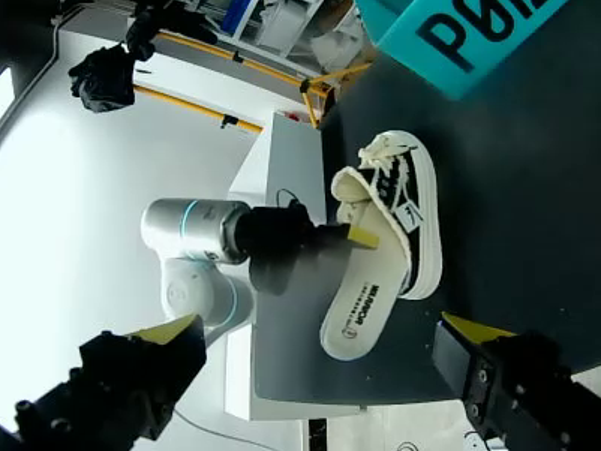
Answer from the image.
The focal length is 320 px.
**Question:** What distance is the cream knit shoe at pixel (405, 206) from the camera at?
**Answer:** Approximately 37.2 cm

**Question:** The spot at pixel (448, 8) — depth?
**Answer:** Approximately 26.7 cm

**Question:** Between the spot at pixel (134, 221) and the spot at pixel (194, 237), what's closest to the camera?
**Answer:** The spot at pixel (194, 237)

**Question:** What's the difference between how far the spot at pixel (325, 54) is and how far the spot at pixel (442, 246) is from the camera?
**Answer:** Approximately 200.1 cm

